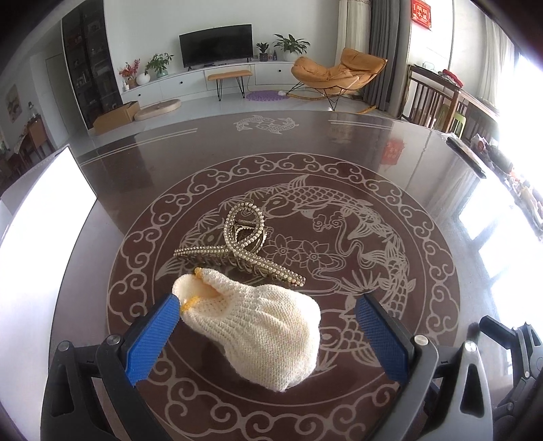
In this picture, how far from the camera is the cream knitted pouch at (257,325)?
The depth is 0.103 m.
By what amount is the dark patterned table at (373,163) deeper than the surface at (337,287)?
0.105 m farther.
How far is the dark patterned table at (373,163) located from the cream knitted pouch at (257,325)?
It's about 0.264 m.
